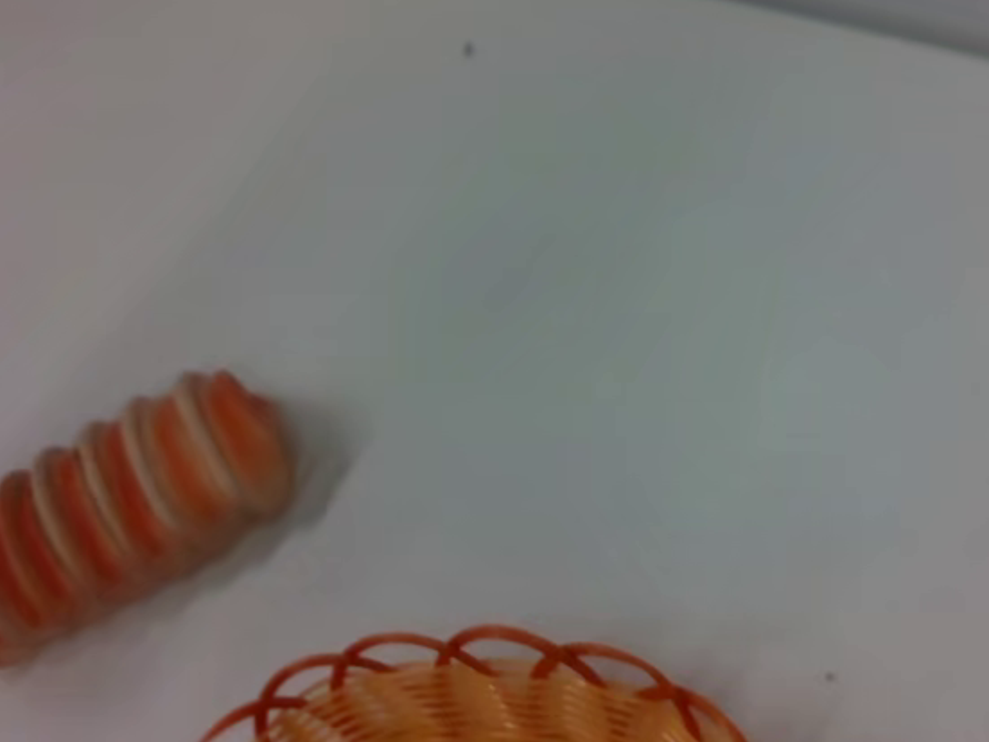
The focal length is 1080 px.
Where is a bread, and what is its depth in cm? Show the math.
Pixel: (128, 498)
Opposite edges: (76, 440), (159, 588)
Span in pixels = √((159 - 76)² + (588 - 440)²) = 170 px
Real span ≈ 5.8 cm
Distance from the camera = focal length · real span / span in pixels = 1080 · 5.8 / 170 = 36.8 cm
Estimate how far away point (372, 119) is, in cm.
46.2
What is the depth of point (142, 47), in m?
0.528
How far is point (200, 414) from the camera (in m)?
0.370
